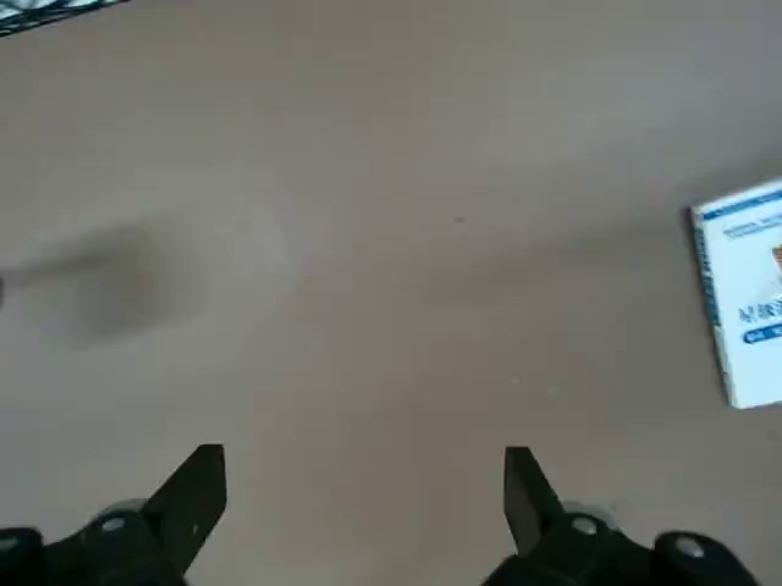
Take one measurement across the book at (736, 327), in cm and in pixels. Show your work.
Physical span ≈ 24.0 cm
Endpoints: (736, 193), (736, 407)
Span in the image = 407 - 193 = 214 px
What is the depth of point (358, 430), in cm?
55.3
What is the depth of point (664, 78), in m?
0.49
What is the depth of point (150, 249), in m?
0.52
